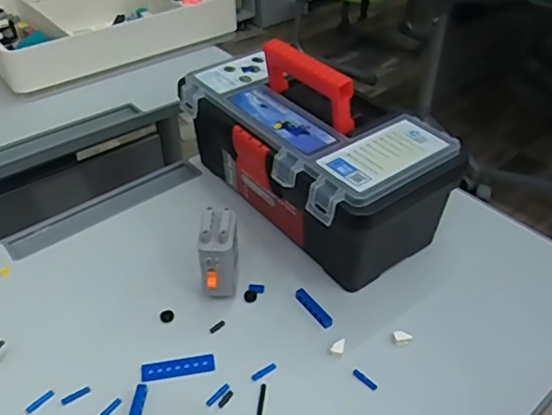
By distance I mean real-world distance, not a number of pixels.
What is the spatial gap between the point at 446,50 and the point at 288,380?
142.0 cm

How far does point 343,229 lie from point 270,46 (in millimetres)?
218

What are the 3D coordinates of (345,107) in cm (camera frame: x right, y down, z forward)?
(6.7, -9.6, 51.0)

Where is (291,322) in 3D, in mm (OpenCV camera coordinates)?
(15, 111, 515)

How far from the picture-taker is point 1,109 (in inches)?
36.08

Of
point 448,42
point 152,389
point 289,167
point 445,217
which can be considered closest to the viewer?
point 152,389

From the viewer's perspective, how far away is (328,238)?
494 mm

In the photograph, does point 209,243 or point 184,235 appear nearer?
point 209,243

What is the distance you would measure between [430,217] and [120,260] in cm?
33.2

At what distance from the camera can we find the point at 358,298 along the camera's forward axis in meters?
0.597

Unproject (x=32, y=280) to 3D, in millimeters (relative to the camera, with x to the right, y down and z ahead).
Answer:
(-253, 76, 554)

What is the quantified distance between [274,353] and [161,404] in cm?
10.6

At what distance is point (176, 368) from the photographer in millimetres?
471

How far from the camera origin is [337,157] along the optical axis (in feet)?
1.642

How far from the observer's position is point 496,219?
23.92 inches

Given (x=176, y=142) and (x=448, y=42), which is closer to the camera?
(x=176, y=142)

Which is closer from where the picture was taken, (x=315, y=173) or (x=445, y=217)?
(x=315, y=173)

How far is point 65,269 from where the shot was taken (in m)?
0.564

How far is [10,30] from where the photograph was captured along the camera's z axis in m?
0.972

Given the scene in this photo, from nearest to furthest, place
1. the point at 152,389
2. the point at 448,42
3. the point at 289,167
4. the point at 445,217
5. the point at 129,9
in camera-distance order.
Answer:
the point at 152,389 < the point at 289,167 < the point at 445,217 < the point at 129,9 < the point at 448,42

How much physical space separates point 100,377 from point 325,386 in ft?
0.640

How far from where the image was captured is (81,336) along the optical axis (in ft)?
1.637

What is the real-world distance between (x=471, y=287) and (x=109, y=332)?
379 mm
